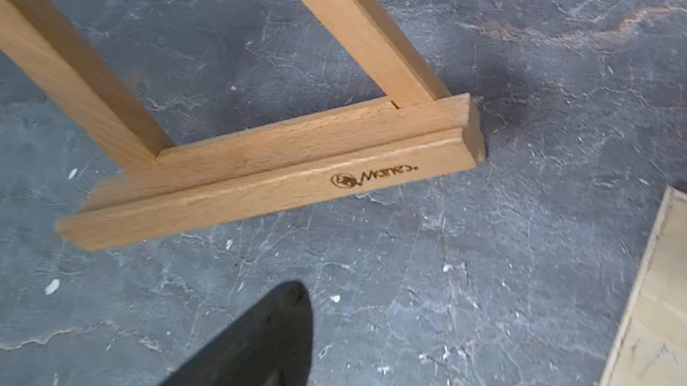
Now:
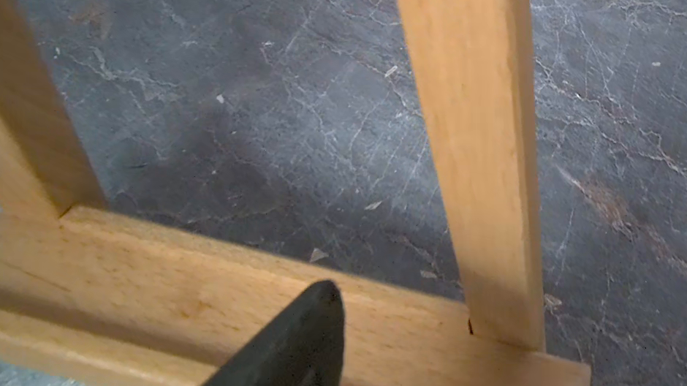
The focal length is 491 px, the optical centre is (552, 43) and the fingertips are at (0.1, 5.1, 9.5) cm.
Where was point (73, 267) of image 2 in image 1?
[173, 175]
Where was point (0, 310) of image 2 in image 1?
[138, 196]
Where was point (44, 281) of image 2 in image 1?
[160, 186]
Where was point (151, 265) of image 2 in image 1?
[213, 158]
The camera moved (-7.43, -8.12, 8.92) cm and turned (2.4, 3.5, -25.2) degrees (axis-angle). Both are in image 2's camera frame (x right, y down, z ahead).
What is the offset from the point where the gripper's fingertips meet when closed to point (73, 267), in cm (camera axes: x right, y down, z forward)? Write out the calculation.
Match in image 1: (173, 175)
Lens distortion: small
With the camera's turn undone = (173, 175) rotated by (-2.4, -3.5, 25.2) degrees = (95, 12)
Disparity in y = 12 - 267 = -255 px
Pixels from centre = 12 - 43 = -31 px
Depth = (focal length × move down - pixels from centre × move ahead) / disparity = (491 × (-8.12) - (-31) × 8.92) / (-255) = (-3986.92 - (-276.52)) / (-255) = -3710.4 / (-255) = 14.6 cm
Right of the camera ≈ -14.3 cm
Down from the camera ≈ 6.2 cm
From the fingertips = (right, down, depth) - fingertips = (-14.3, 6.2, 14.6) - (0.1, 5.1, 9.5) = (-14.4, 1.1, 5.1) cm
Between the fingers? no
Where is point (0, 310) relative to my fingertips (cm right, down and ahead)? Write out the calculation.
Match in image 1: (138, 196)
Lens distortion: small
With the camera's turn undone = (138, 196) rotated by (-2.4, -3.5, 25.2) degrees = (49, 16)
Disparity in y = 16 - 310 = -294 px
Pixels from centre = 16 - 43 = -27 px
Depth = (focal length × move down - pixels from centre × move ahead) / disparity = (491 × (-8.12) - (-27) × 8.92) / (-294) = (-3986.92 - (-240.84)) / (-294) = -3746.08 / (-294) = 12.7 cm
Right of the camera ≈ -14.3 cm
Down from the camera ≈ 6.4 cm
From the fingertips = (right, down, depth) - fingertips = (-14.3, 6.4, 12.7) - (0.1, 5.1, 9.5) = (-14.4, 1.3, 3.2) cm
Between the fingers? no
